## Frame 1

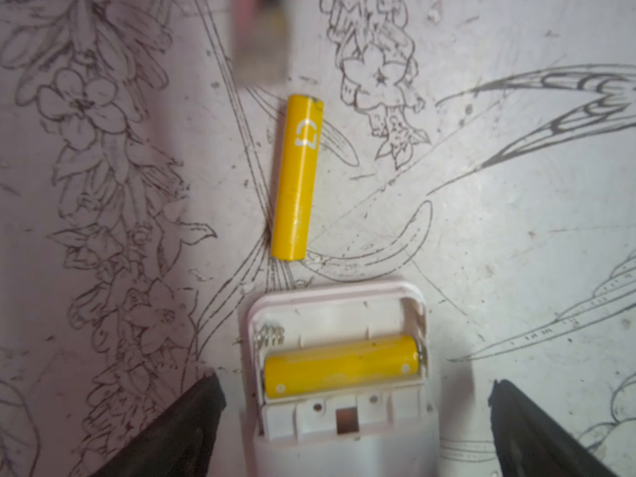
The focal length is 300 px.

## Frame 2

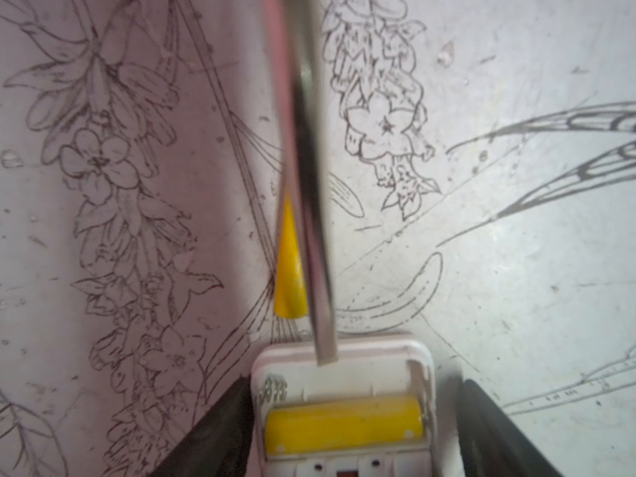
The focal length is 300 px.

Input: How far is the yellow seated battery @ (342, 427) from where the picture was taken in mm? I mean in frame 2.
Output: 83 millimetres.
